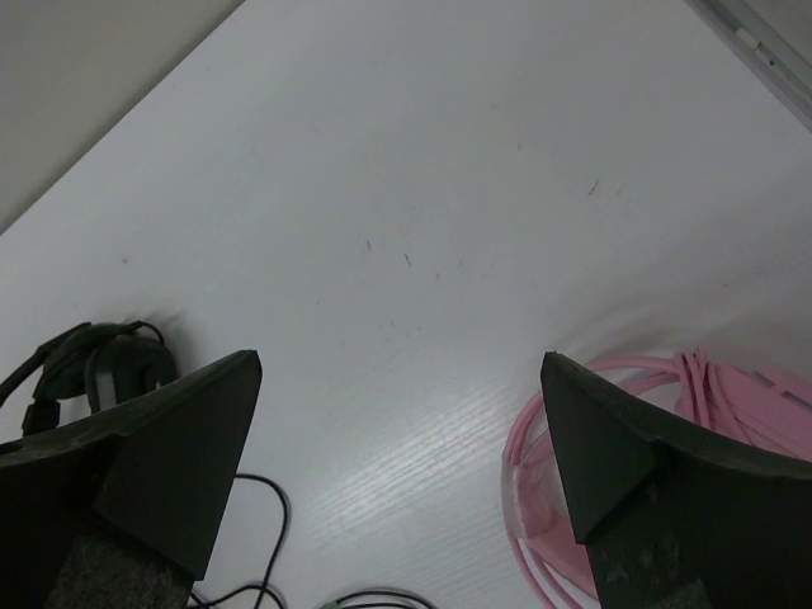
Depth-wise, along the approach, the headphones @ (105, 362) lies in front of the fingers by 5.6 in.
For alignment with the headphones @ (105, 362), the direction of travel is left.
